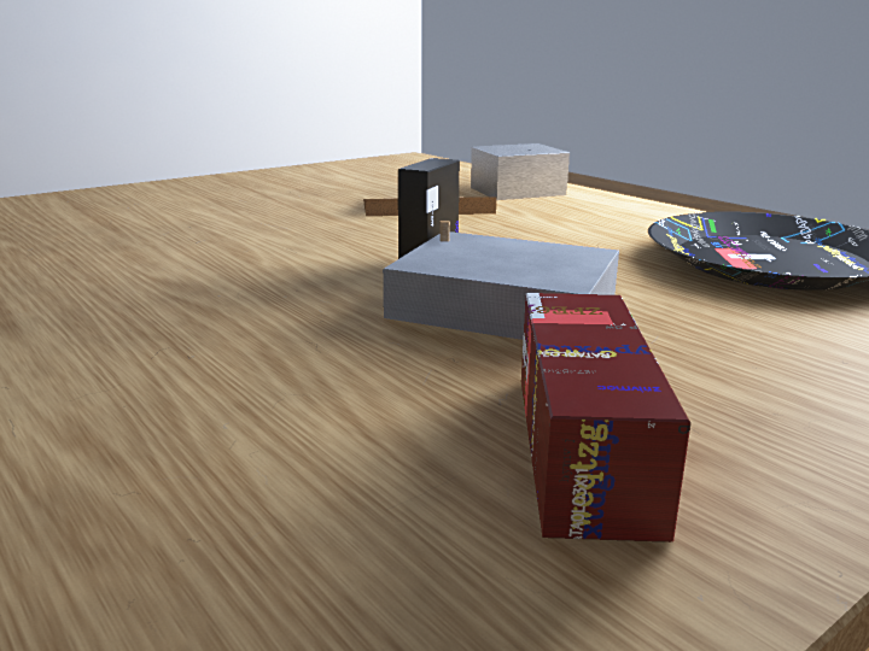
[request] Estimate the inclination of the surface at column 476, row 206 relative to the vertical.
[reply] around 0 deg
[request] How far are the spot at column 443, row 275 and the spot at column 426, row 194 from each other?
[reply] around 10.1 centimeters
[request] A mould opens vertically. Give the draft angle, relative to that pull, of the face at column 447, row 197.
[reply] around 0 deg
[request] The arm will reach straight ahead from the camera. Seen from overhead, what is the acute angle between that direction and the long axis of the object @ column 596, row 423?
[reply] around 2 deg
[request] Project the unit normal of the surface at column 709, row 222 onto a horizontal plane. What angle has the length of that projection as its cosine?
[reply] around 58 deg
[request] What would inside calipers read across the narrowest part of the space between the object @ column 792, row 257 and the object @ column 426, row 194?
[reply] around 15.5 centimeters
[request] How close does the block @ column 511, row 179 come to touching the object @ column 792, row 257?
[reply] around 19.2 centimeters
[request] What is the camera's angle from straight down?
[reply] around 69 deg
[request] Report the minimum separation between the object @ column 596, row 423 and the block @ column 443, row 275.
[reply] around 4.9 centimeters
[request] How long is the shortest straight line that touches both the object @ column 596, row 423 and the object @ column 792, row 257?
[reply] around 19.2 centimeters
